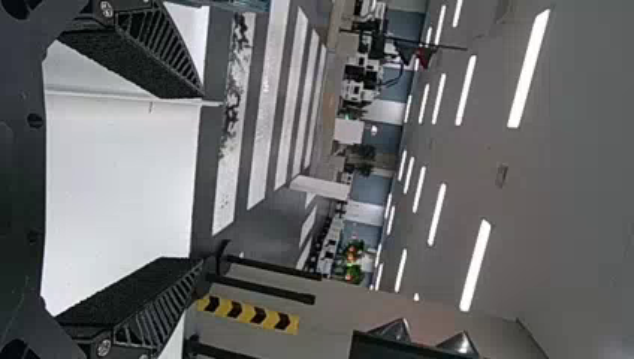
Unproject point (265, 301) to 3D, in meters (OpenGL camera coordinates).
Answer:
(-0.419, -0.999, -2.618)

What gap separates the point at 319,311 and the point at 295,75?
9.304 ft

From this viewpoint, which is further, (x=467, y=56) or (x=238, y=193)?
(x=467, y=56)

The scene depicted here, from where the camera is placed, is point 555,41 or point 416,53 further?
point 416,53

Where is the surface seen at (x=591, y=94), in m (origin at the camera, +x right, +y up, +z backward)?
(2.121, 0.644, -2.485)

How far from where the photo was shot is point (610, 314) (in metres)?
1.957

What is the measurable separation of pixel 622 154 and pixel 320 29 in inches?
168.99

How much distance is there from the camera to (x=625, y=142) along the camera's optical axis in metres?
2.078

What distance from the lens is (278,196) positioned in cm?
449.8

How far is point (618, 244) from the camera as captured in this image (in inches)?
78.42

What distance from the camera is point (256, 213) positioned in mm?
3595

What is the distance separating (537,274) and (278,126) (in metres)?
2.952

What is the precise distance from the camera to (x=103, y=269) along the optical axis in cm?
43.4

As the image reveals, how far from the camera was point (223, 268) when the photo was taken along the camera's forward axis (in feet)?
9.252

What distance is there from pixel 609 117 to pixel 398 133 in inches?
458.65

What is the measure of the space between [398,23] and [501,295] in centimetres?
1241.1

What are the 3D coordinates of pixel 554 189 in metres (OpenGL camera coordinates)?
(2.023, -0.096, -2.746)

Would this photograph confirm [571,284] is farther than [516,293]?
No

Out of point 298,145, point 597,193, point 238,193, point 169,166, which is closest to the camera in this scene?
point 169,166

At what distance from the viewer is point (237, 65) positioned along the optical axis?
2431 millimetres

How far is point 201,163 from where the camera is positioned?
216.3 cm

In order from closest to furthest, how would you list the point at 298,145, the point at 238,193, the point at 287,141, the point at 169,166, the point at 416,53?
1. the point at 169,166
2. the point at 238,193
3. the point at 287,141
4. the point at 298,145
5. the point at 416,53

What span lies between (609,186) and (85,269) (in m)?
2.844
